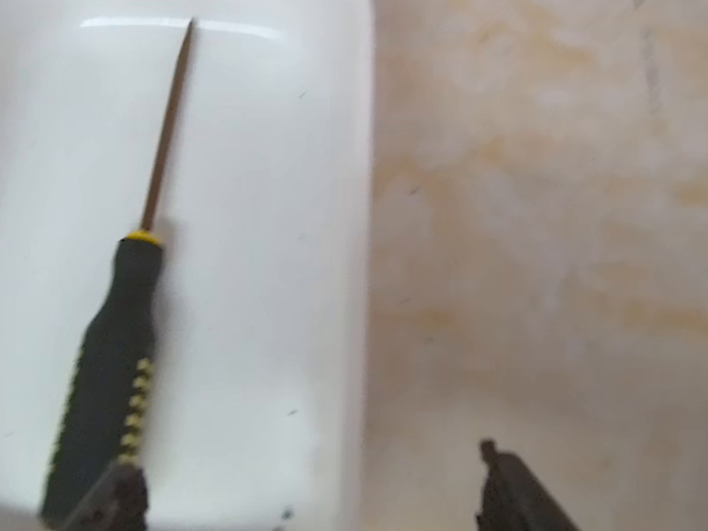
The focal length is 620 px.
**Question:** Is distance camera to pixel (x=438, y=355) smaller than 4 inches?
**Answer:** Nope.

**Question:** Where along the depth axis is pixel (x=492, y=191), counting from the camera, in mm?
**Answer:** ~261 millimeters.

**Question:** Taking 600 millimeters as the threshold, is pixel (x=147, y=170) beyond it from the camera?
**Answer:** Nope.

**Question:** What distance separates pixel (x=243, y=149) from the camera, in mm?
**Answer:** ~257 millimeters.

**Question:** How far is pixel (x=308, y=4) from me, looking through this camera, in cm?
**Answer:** ~23.8 centimeters.

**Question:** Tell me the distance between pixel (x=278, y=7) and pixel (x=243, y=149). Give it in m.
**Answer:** ~0.058 meters.

